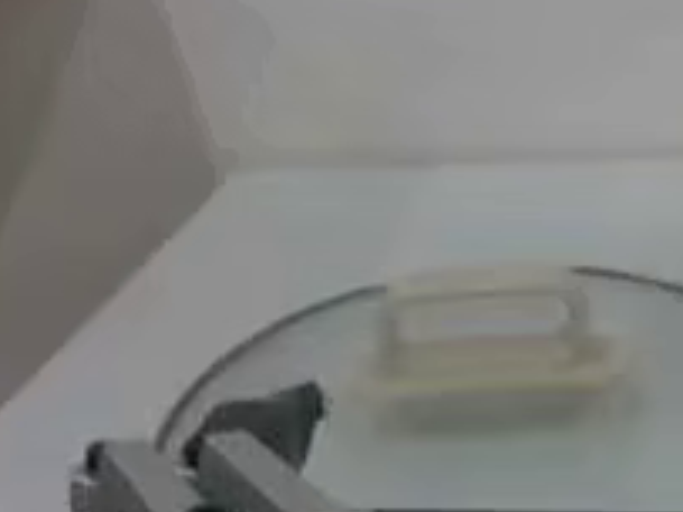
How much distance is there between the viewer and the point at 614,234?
62.2cm

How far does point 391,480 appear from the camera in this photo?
1.501 feet

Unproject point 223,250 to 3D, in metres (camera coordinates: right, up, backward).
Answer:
(-0.067, 0.004, -0.676)

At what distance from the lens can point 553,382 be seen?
456 mm

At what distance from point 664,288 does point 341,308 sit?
0.166 m

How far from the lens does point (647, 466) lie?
435 millimetres

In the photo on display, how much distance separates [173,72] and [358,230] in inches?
8.77

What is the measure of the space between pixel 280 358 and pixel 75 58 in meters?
0.373

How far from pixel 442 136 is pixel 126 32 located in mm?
240

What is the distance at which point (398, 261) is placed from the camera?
0.630 metres

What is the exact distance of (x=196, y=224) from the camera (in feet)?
2.354

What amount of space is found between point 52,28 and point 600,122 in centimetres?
40.0

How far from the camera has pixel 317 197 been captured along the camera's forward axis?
0.732 m

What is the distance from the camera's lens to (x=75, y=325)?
91.6 centimetres

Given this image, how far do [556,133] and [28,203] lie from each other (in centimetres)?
40.8

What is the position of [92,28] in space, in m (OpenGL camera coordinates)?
(-0.176, 0.164, -0.814)

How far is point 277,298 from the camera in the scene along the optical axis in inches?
24.07

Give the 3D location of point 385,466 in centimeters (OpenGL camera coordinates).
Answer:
(2.0, -8.5, -46.5)
